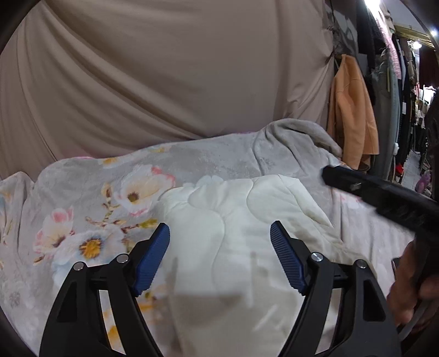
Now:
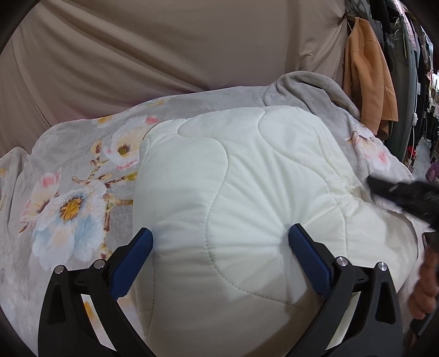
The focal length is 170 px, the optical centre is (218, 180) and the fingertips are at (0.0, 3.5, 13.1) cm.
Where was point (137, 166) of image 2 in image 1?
[149, 215]
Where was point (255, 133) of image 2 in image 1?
[245, 207]
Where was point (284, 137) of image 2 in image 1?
[267, 208]
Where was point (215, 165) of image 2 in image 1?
[216, 232]
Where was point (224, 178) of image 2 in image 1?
[222, 240]
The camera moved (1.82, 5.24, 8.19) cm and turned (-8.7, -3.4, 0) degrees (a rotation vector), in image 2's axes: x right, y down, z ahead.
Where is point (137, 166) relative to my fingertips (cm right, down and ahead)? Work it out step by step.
Match in image 1: (149, 215)
Lens distortion: small
With the camera's turn undone = (149, 215) rotated by (8.7, 3.4, 0) degrees = (162, 188)
Disparity in x = 162 - 137 = 25 px
Pixels from centre = 162 - 218 = -56 px
Depth = (focal length * move right - pixels from centre * move ahead) / disparity = (170 * 1.82 - (-56) * 8.19) / 25 = (309.4 - (-458.64)) / 25 = 768.04 / 25 = 30.7 cm
Right of the camera ~ -16.0 cm
Down from the camera ~ -2.7 cm
From the fingertips = (right, down, depth) - fingertips = (-16.0, -2.7, 30.7) - (0.0, 3.5, 13.1) = (-16.0, -6.2, 17.6) cm
Between the fingers? no
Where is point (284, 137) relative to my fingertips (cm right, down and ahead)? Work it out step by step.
Match in image 1: (267, 208)
Lens distortion: too large to triangulate
Depth by eye ~ 14.4 cm
Right of the camera ~ 6.0 cm
Down from the camera ~ -3.9 cm
From the fingertips = (right, down, depth) - fingertips = (6.0, -3.9, 14.4) - (0.0, 3.5, 13.1) = (6.0, -7.4, 1.3) cm
Between the fingers? no
